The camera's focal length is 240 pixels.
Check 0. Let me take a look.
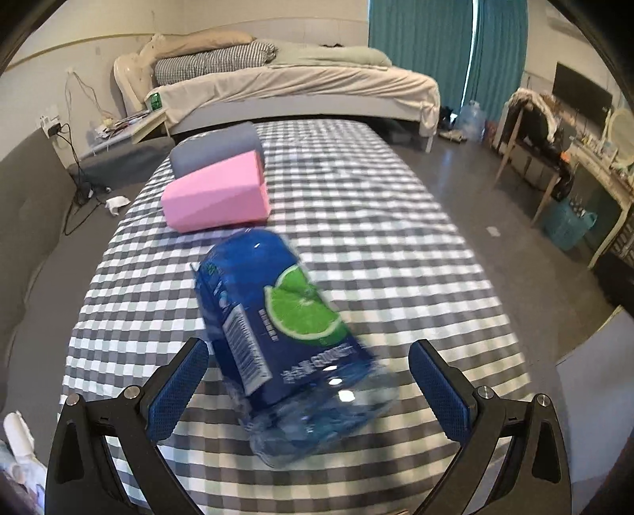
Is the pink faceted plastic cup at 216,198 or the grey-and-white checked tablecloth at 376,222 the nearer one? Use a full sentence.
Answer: Comparing the pink faceted plastic cup at 216,198 with the grey-and-white checked tablecloth at 376,222, the nearer to the camera is the pink faceted plastic cup.
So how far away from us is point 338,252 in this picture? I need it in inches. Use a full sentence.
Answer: The camera is separated from point 338,252 by 8.1 inches.
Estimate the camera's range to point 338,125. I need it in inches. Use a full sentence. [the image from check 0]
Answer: Along the camera's viewing axis, point 338,125 is 17.0 inches out.
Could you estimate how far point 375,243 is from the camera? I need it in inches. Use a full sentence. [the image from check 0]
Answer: The range from the camera to point 375,243 is 8.4 inches.
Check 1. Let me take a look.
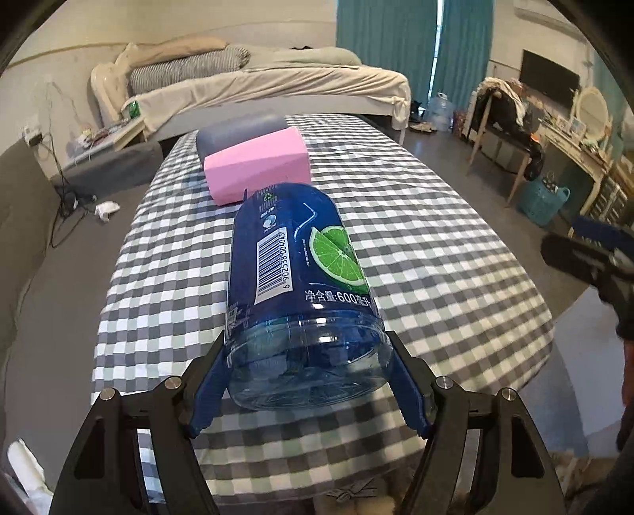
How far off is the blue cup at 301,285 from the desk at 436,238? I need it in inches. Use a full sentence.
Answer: The distance separating the desk at 436,238 and the blue cup at 301,285 is roughly 6.8 inches.
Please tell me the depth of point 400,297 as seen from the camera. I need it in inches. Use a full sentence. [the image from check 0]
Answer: From the lens, point 400,297 is about 6.9 inches away.
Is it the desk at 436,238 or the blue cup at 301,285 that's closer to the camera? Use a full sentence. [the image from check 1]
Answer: In the depth comparison of the desk at 436,238 and the blue cup at 301,285, the closer one is the blue cup.
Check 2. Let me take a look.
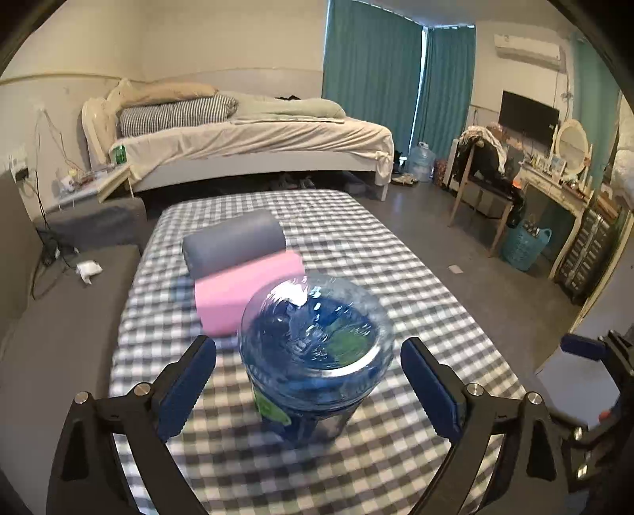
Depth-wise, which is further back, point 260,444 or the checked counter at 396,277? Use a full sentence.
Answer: In terms of distance to the camera, between point 260,444 and the checked counter at 396,277 the larger belongs to the checked counter at 396,277.
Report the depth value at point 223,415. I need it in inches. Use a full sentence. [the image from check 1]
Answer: In camera coordinates, point 223,415 has a depth of 4.3 inches.
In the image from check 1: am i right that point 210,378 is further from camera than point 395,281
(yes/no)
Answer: No.
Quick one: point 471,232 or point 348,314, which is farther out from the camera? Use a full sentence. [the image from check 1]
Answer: Comparing how far point 348,314 and point 471,232 are from the camera, the farther is point 471,232.
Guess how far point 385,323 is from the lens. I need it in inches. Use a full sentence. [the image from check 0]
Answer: The estimated depth of point 385,323 from the camera is 6.4 inches.
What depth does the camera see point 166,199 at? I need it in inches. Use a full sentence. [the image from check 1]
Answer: Measured from the camera, point 166,199 is 9.4 inches away.
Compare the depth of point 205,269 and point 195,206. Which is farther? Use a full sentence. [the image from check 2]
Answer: Of the pair point 205,269 and point 195,206, the one farther out is point 195,206.
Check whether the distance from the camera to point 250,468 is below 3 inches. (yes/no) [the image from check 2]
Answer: No.
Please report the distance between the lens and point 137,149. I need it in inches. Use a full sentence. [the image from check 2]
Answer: Looking through the camera, point 137,149 is about 42.8 inches away.
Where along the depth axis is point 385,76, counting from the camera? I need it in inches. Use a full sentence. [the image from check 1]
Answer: Point 385,76 sits 48.3 inches from the camera.
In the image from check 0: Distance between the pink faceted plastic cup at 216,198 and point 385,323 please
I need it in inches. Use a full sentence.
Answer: From the pink faceted plastic cup at 216,198 to point 385,323 it is 6.6 inches.
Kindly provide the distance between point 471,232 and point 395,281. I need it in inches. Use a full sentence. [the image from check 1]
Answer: The segment joining point 471,232 and point 395,281 has a length of 5.0 inches.
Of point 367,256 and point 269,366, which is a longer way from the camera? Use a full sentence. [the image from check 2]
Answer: Ranking point 367,256 and point 269,366 by depth, the farther comes out as point 367,256.
